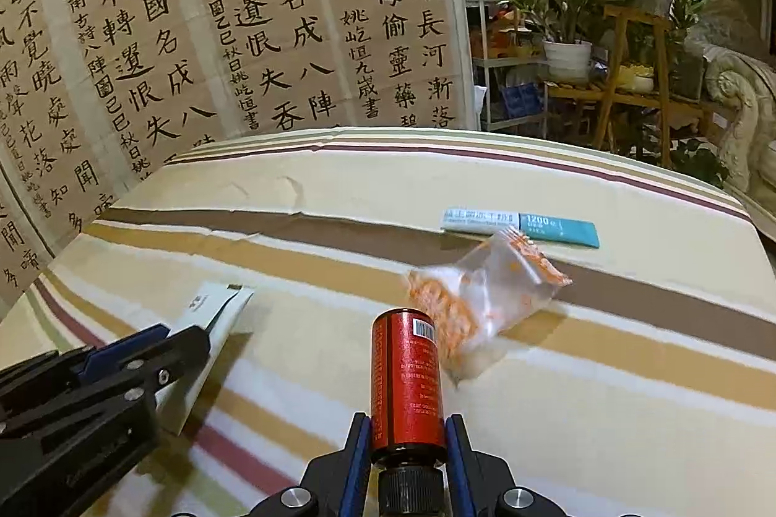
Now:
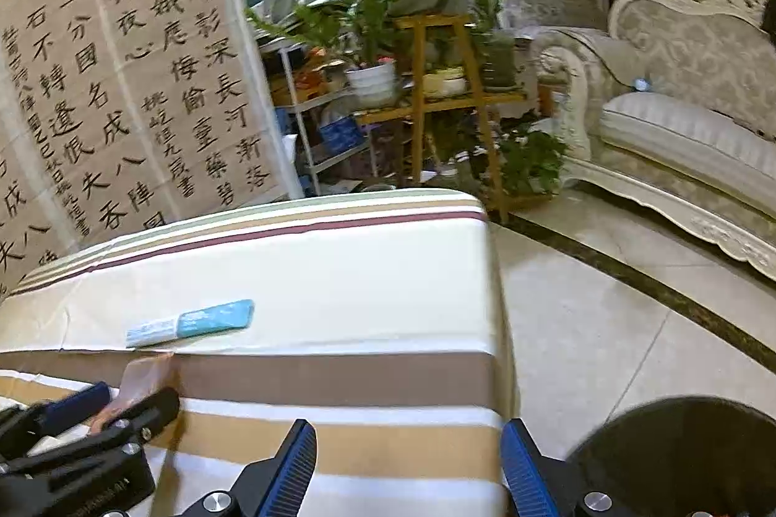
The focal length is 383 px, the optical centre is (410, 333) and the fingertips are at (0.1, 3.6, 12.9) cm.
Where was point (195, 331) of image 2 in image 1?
[544, 235]
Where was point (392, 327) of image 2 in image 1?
[725, 289]
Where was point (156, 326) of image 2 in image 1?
[488, 216]
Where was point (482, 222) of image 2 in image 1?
[752, 225]
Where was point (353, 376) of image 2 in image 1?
[711, 319]
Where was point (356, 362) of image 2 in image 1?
[709, 308]
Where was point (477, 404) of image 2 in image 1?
out of view
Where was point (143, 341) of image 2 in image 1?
[472, 227]
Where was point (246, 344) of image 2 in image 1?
[605, 265]
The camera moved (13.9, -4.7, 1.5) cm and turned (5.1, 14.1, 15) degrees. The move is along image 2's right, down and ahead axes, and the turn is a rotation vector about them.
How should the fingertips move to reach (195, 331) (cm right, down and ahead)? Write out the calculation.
Same point in image 1: (544, 235)
Lens distortion: too large to triangulate
Depth ≈ 20.9 cm
Right of the camera ≈ -13.2 cm
Down from the camera ≈ -0.1 cm
From the fingertips = (right, down, depth) − fingertips = (-13.2, -0.1, 20.9) − (0.1, 3.6, 12.9) = (-13.3, -3.7, 8.0) cm
If I closed now, would that point be between the fingertips? no
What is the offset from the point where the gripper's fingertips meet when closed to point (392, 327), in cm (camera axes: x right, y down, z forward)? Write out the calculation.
Same point in image 1: (725, 289)
Lens distortion: too large to triangulate
Depth ≈ 19.4 cm
Right of the camera = (x − centre x) × depth ÷ focal length = (392 − 410) × 19.4 ÷ 383 = -0.9 cm
Down from the camera = (y − centre y) × depth ÷ focal length = (327 − 333) × 19.4 ÷ 383 = -0.3 cm
From the fingertips = (right, down, depth) − fingertips = (-0.9, -0.3, 19.4) − (0.1, 3.6, 12.9) = (-1.0, -3.9, 6.5) cm
If I closed now, would that point be between the fingertips? no
